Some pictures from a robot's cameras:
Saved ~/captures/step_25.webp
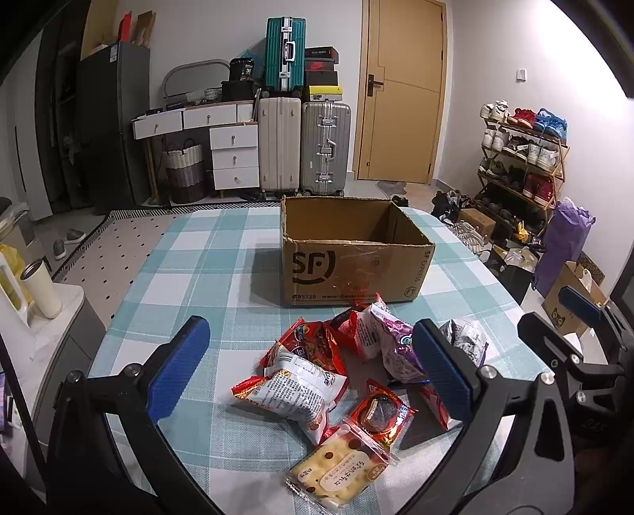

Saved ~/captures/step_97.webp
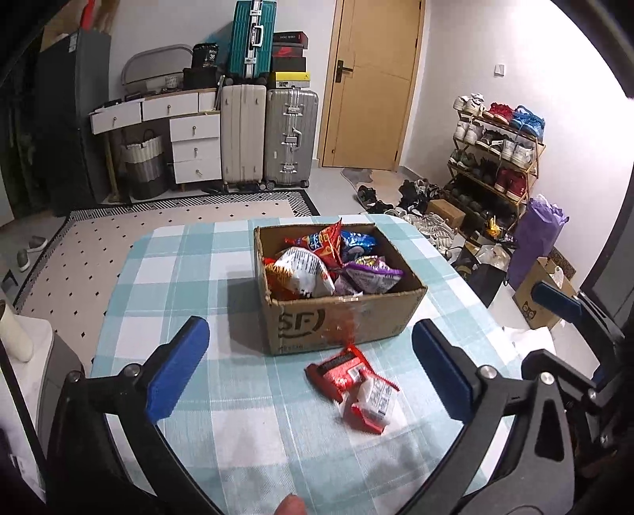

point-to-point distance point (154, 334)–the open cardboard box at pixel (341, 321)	265 millimetres
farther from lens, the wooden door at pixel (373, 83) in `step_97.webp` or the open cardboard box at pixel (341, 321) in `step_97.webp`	the wooden door
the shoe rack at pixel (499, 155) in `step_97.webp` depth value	1085 millimetres
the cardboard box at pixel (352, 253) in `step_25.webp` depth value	287 millimetres
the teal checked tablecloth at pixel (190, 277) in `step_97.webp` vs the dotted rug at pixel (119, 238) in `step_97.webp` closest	the teal checked tablecloth
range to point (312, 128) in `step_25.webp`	1560 millimetres
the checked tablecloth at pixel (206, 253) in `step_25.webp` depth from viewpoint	429 millimetres
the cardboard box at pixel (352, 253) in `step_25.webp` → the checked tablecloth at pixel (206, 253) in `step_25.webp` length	283 millimetres
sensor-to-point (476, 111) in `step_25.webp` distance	1600 millimetres
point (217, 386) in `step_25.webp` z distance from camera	223 millimetres
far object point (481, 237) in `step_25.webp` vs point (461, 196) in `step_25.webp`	point (461, 196) in `step_25.webp`
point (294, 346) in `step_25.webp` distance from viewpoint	237 millimetres
